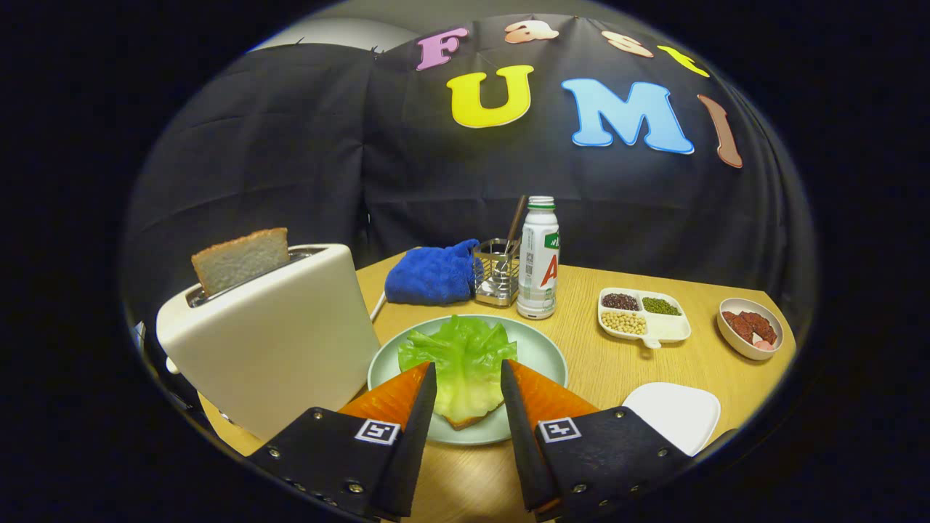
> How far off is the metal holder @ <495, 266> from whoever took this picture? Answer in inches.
I'd say 15.9 in.
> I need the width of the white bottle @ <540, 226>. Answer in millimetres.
Looks like 57 mm.
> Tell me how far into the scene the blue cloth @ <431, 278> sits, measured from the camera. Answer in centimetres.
Roughly 41.0 cm.
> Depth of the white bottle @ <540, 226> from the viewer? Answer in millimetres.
It's roughly 310 mm from the lens.
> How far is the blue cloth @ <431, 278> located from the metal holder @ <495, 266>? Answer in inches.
My estimate is 4.5 in.
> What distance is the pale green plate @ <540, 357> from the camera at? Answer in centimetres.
The pale green plate @ <540, 357> sits about 24.0 cm away.
